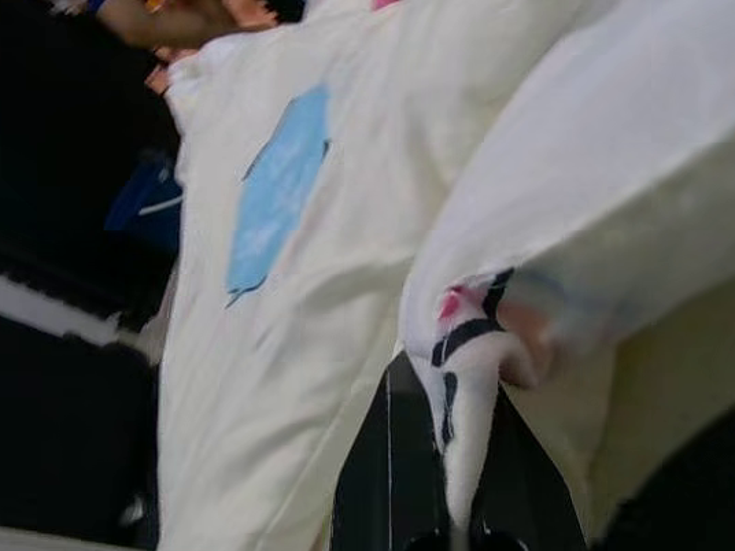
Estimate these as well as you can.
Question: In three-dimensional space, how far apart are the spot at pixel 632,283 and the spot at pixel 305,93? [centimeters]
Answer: 21.0

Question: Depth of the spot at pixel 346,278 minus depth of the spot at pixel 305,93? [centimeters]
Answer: -8.8

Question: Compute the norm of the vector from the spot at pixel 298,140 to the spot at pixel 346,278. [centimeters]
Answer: 9.7

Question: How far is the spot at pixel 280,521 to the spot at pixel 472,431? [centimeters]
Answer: 11.5

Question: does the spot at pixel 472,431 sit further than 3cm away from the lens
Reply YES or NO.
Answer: YES

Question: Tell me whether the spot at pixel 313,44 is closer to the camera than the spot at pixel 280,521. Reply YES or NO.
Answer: NO

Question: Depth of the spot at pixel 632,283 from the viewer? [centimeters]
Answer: 8.6

